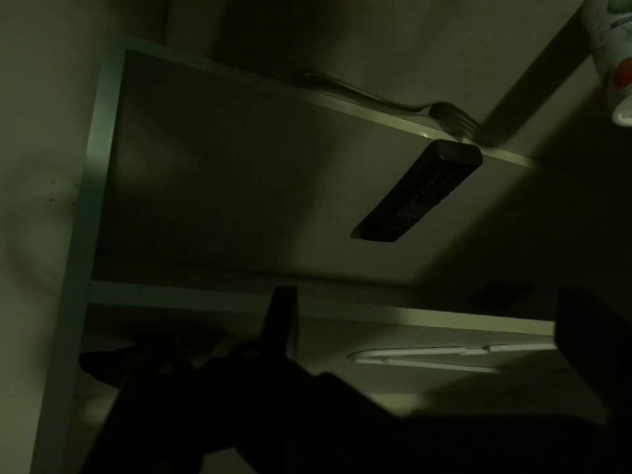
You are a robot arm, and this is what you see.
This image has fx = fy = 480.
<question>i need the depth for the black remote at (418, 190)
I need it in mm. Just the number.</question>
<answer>492</answer>
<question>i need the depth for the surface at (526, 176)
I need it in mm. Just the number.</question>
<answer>531</answer>
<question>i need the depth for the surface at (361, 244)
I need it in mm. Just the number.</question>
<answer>673</answer>
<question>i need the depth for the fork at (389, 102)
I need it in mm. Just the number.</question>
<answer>420</answer>
